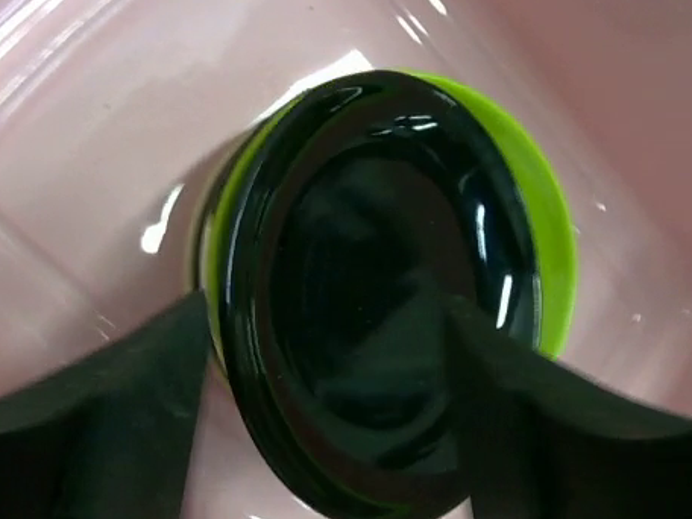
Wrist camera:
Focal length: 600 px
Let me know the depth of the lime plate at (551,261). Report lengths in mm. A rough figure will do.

247 millimetres.

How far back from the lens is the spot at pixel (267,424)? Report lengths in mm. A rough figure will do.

186 millimetres.

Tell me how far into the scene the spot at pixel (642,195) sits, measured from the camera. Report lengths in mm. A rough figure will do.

320 millimetres.

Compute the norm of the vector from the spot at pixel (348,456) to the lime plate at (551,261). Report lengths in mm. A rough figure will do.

117 millimetres.

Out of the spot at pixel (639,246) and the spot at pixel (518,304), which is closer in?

The spot at pixel (518,304).

